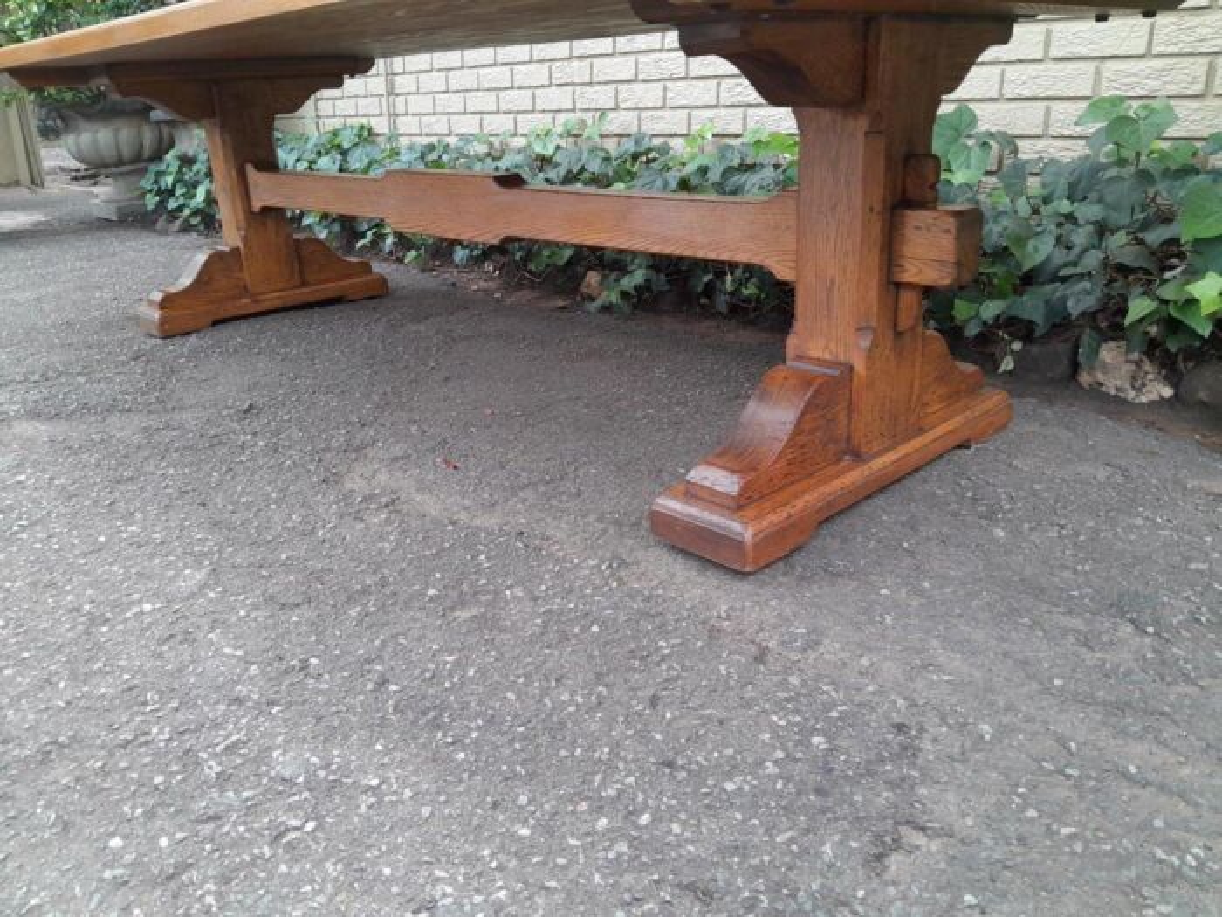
<question>Length of the brick near (1102, 39) (longest side) in feet?</question>
<answer>~0.7 feet.</answer>
<question>What's the camera depth reading for the brick near (1102, 39) in feet?</question>
<answer>~11.5 feet.</answer>
<question>Please tell me how long the small rock near (1126, 376) is. Measure in feet.</question>
<answer>~0.6 feet.</answer>
<question>Do you think the table foot near (814, 460) or the small rock near (1126, 376) is closer to the camera?</question>
<answer>The table foot.</answer>
